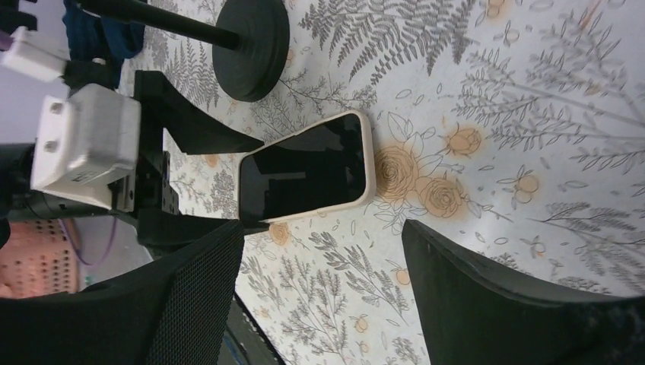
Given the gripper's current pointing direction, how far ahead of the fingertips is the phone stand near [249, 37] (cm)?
About 22.8 centimeters
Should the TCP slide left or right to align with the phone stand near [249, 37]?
Left
